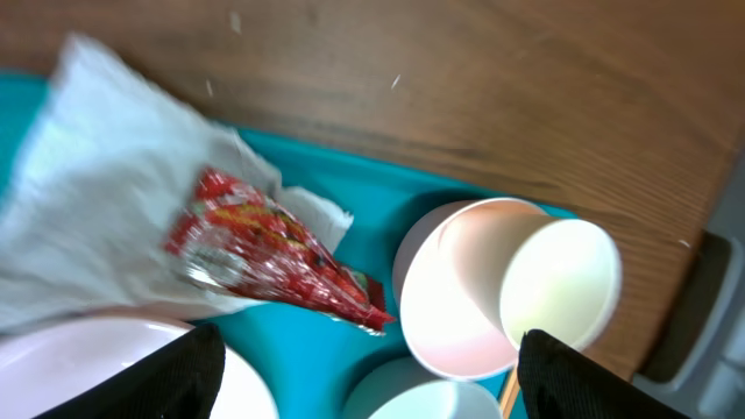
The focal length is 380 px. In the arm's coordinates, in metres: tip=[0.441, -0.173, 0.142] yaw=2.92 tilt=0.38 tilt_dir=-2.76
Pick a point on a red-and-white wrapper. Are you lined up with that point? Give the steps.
Red-and-white wrapper: at (274, 249)
Spot straight below the gripper: (301, 220)
Error right in the picture ≈ -0.016 m
Error up in the picture ≈ -0.013 m
Picture right, in the arm's axes = (cos(yaw), sin(yaw)) = (cos(2.92), sin(2.92)) = (-0.976, 0.220)
Picture up, in the arm's axes = (-sin(yaw), cos(yaw)) = (-0.220, -0.976)
Move = error right × picture right + error up × picture up = -0.016 × (-0.976, 0.220) + (-0.013) × (-0.220, -0.976) = (0.018, 0.009) m
Goal = tip + move = (0.441, -0.173) + (0.018, 0.009) = (0.459, -0.164) m
Distance to move = √(0.018² + 0.009²) = 0.02012 m
Lined up (within 0.02 m)? 0.02012 ≥ 0.02, so no
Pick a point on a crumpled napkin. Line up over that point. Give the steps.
Crumpled napkin: at (105, 186)
Spot straight below the gripper: (301, 220)
Error right in the picture ≈ -0.097 m
Error up in the picture ≈ 0.021 m
Picture right, in the arm's axes = (cos(yaw), sin(yaw)) = (cos(2.92), sin(2.92)) = (-0.976, 0.220)
Picture up, in the arm's axes = (-sin(yaw), cos(yaw)) = (-0.220, -0.976)
Move = error right × picture right + error up × picture up = -0.097 × (-0.976, 0.220) + 0.021 × (-0.220, -0.976) = (0.090, -0.042) m
Goal = tip + move = (0.441, -0.173) + (0.090, -0.042) = (0.531, -0.215) m
Distance to move = √(0.090² + (-0.042)²) = 0.099 m
Lined up before the move (within 0.02 m)? 0.099 ≥ 0.02, so no
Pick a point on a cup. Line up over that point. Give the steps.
Cup: at (561, 285)
Spot straight below the gripper: (301, 220)
Error right in the picture ≈ 0.122 m
Error up in the picture ≈ -0.028 m
Picture right, in the arm's axes = (cos(yaw), sin(yaw)) = (cos(2.92), sin(2.92)) = (-0.976, 0.220)
Picture up, in the arm's axes = (-sin(yaw), cos(yaw)) = (-0.220, -0.976)
Move = error right × picture right + error up × picture up = 0.122 × (-0.976, 0.220) + (-0.028) × (-0.220, -0.976) = (-0.113, 0.054) m
Goal = tip + move = (0.441, -0.173) + (-0.113, 0.054) = (0.328, -0.119) m
Distance to move = √((-0.113)² + 0.054²) = 0.125 m
Lined up before the move (within 0.02 m)? 0.125 ≥ 0.02, so no
